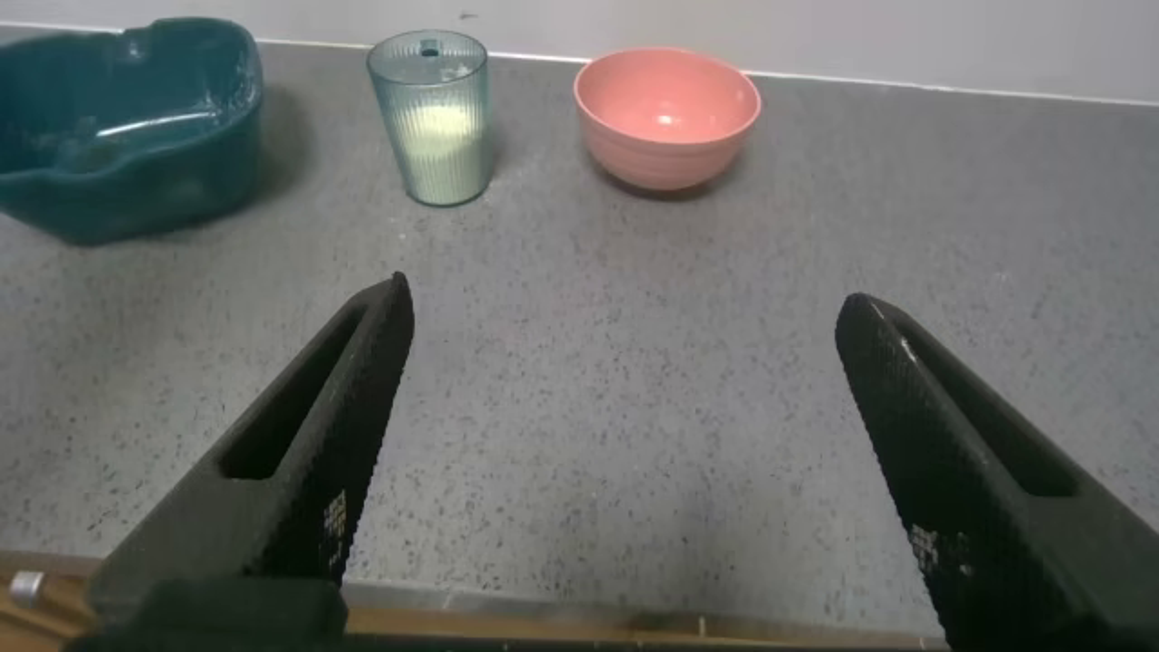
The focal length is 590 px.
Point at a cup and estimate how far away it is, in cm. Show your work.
Pixel: (431, 118)
Edges: (389, 132), (489, 100)
Apparent size = √((489 − 389)² + (132 − 100)²) = 105 px
Physical size ≈ 7.6 cm
Depth = focal length × physical size ÷ apparent size = 590 × 7.6 ÷ 105 = 42.7 cm
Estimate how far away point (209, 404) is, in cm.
35.3
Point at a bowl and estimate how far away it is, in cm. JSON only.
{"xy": [665, 116], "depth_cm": 53.0}
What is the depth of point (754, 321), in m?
0.410
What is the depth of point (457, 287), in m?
0.422
